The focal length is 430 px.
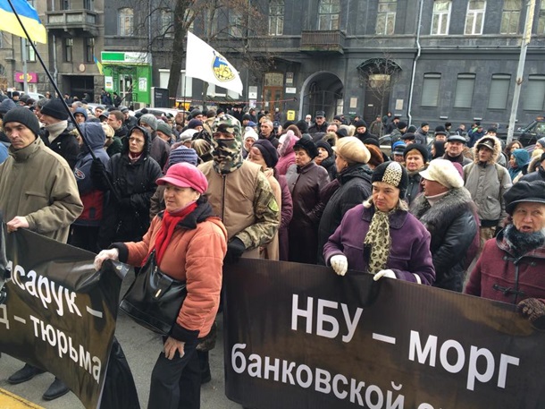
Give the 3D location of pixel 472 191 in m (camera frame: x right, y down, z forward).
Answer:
(2.43, -0.16, 5.21)

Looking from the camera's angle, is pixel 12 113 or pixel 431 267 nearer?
pixel 431 267

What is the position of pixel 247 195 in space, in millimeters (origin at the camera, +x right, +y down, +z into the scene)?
(-170, -62, 2961)

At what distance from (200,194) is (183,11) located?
60.0 feet

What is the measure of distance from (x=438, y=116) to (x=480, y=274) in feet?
84.8

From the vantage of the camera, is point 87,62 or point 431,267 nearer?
point 431,267

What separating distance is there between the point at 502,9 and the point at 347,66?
917 centimetres

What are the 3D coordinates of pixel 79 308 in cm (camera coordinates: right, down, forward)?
(-123, 66, 273)

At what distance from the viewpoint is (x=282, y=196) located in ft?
13.9

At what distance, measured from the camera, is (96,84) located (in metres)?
33.9

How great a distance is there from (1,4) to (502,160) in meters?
7.48

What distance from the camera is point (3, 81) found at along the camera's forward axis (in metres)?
24.9

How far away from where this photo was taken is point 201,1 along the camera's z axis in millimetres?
22188

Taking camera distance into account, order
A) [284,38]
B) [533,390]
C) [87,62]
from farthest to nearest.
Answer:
[87,62]
[284,38]
[533,390]

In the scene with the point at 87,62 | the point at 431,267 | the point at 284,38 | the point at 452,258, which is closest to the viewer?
the point at 431,267

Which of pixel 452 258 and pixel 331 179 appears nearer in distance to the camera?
pixel 452 258

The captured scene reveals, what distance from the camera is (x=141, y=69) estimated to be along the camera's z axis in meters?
32.0

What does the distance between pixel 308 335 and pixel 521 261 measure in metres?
1.28

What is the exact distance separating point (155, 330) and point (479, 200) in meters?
4.32

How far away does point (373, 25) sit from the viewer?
2659 cm

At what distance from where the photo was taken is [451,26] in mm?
25344

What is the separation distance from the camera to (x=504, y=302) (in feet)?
7.89

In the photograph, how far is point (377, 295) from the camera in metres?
2.43
